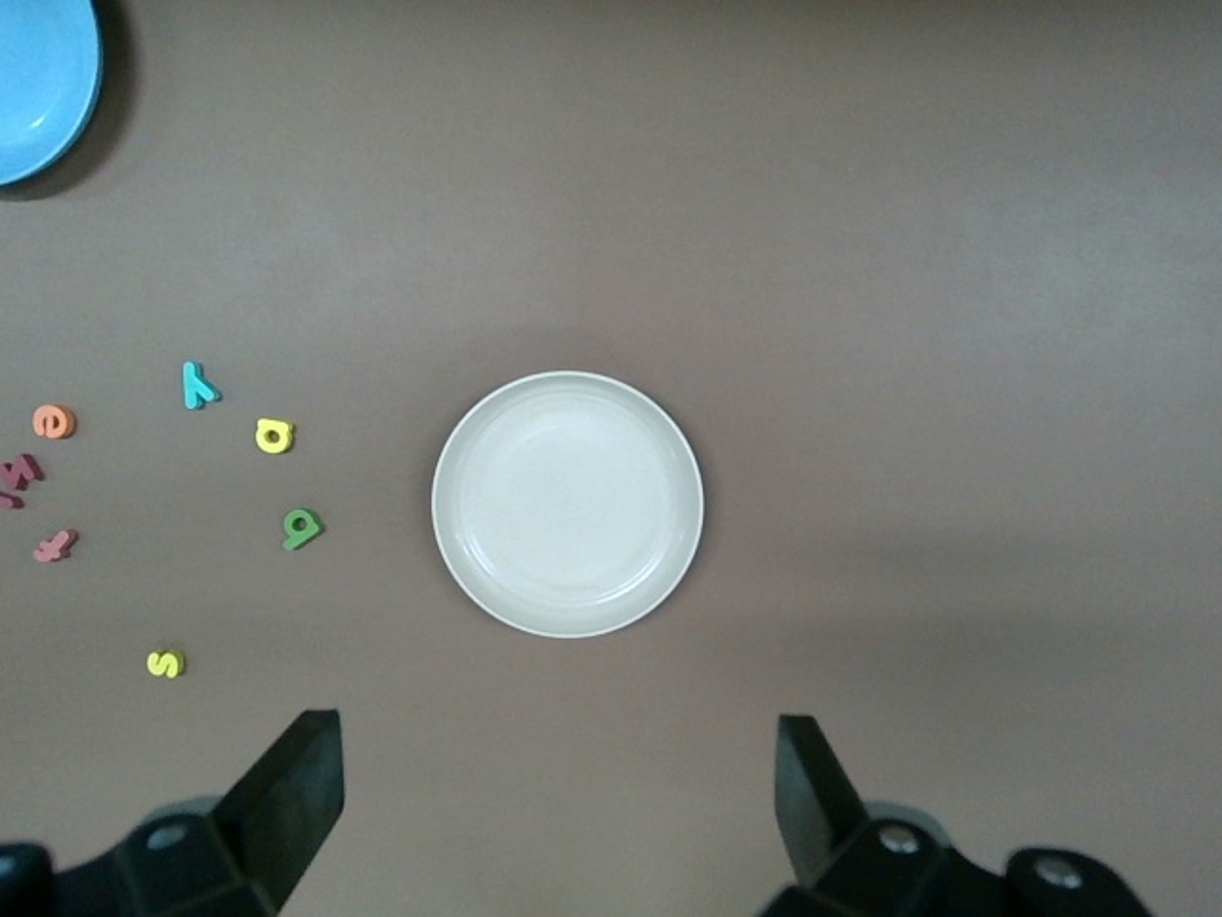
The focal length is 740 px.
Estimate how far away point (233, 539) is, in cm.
57.5
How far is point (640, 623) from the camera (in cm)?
57.6
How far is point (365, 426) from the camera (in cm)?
56.2
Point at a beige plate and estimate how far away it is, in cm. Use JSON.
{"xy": [566, 501], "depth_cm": 56.0}
